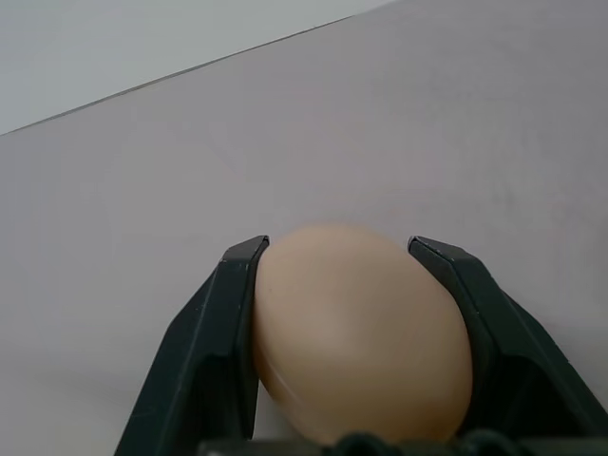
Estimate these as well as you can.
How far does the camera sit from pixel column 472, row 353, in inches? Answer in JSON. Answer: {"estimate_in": 2.6}
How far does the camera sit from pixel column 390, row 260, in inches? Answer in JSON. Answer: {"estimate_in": 2.9}
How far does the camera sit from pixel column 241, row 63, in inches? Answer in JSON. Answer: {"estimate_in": 6.7}
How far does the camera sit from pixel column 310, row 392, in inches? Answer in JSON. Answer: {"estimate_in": 2.4}
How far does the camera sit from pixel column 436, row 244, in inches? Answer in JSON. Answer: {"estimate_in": 3.7}
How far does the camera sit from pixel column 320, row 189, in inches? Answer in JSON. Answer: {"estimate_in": 4.7}
